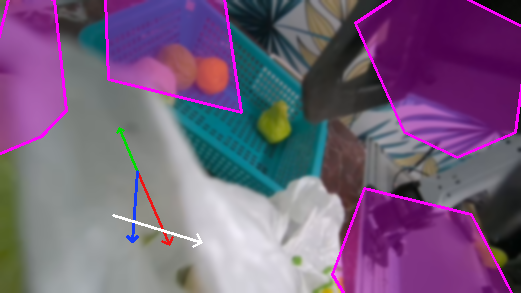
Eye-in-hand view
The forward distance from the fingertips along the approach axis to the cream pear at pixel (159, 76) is 29.1 centimetres.
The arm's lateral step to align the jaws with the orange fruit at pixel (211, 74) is 10.3 centimetres to the left.
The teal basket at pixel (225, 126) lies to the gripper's left.
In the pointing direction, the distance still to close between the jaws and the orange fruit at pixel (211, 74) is 37.9 centimetres.
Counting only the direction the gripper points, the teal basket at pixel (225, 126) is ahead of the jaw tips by 37.1 centimetres.
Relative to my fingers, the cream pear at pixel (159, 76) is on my left.
